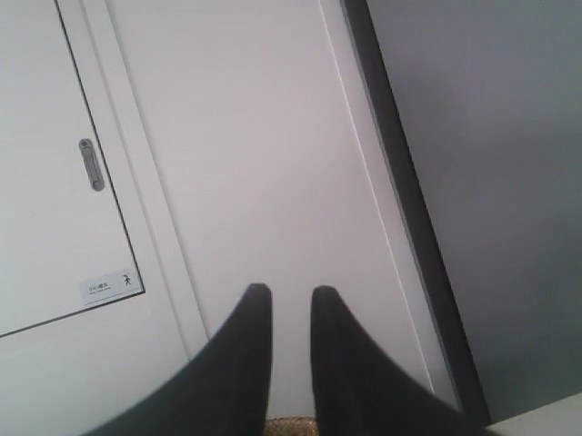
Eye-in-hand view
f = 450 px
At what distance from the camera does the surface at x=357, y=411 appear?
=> 6.5 centimetres
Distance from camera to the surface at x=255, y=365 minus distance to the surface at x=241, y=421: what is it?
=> 2.3 centimetres
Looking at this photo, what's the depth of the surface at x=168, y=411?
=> 6.4 centimetres
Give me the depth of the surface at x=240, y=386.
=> 7.2 centimetres
